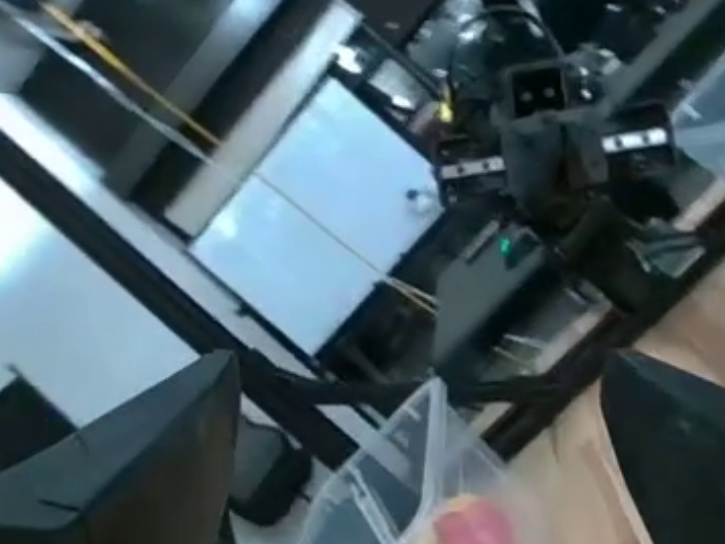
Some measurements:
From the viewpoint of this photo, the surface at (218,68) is 3.5 m away.
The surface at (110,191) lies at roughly 3.7 m from the camera.
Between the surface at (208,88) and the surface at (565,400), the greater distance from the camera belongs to the surface at (208,88).
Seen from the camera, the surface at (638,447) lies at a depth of 0.1 m.
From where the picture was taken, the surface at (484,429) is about 0.8 m away.
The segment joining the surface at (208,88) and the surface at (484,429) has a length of 3.1 m.
